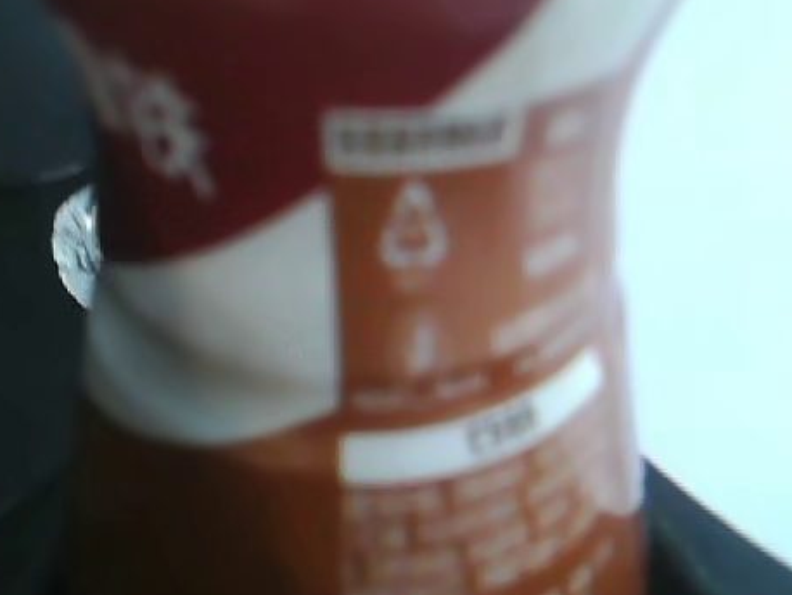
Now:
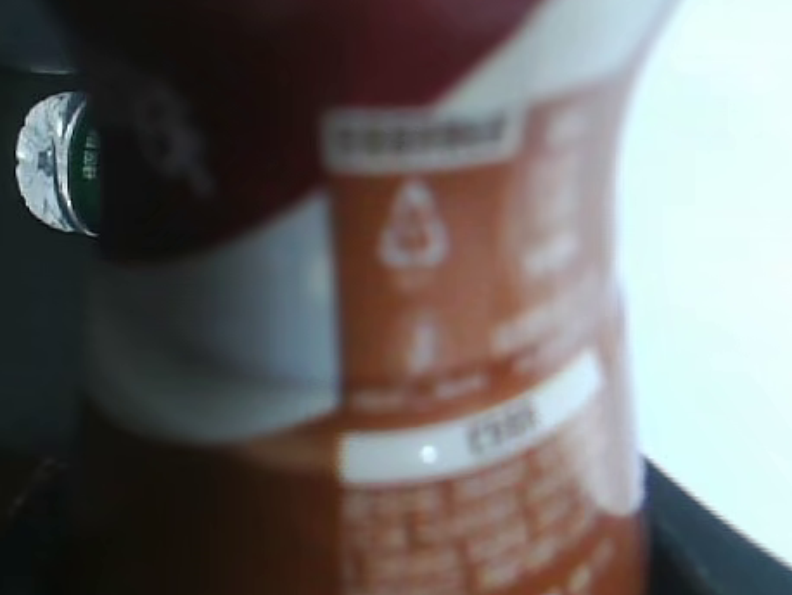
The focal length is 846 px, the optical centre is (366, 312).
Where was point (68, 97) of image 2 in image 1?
[87, 191]
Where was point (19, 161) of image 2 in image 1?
[57, 263]
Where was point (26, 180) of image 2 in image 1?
[69, 280]
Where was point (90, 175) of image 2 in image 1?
hidden
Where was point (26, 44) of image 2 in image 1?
[25, 158]
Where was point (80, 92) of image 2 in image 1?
[95, 184]
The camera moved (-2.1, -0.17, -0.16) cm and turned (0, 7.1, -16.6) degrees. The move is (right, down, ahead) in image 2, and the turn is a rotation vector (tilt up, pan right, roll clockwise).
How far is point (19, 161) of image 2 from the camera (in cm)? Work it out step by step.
In image 1: (57, 263)
Lens distortion: small
With the camera's turn undone = (57, 263) rotated by (0, -7.1, 16.6) degrees = (-38, 154)
Parallax in x = -38 - 19 = -57 px
Pixels from centre = -38 - 366 = -404 px
Depth = (focal length · move right - pixels from centre · move ahead) / parallax = (846 · (-2.1) - (-404) · (-0.16)) / (-57) = (-1776.6 - 64.64) / (-57) = -1841.24 / (-57) = 32.3 cm
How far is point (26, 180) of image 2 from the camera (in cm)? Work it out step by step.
In image 1: (69, 280)
Lens distortion: small
With the camera's turn undone = (69, 280) rotated by (0, -7.1, 16.6) degrees = (-30, 175)
Parallax in x = -30 - 26 = -56 px
Pixels from centre = -30 - 366 = -396 px
Depth = (focal length · move right - pixels from centre · move ahead) / parallax = (846 · (-2.1) - (-396) · (-0.16)) / (-56) = (-1776.6 - 63.36) / (-56) = -1839.96 / (-56) = 32.9 cm
